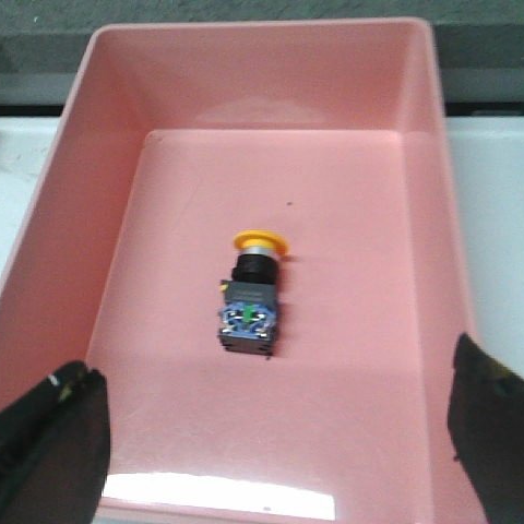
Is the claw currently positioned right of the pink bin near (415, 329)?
No
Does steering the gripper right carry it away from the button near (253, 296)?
Yes
